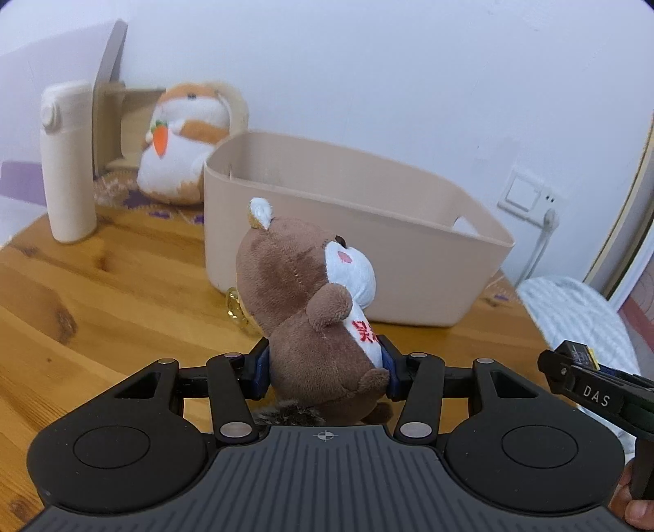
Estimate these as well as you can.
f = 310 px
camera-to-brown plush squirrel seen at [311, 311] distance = 11.6cm.
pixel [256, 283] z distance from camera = 12.8cm.
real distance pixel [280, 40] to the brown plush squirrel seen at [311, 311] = 48.3cm.
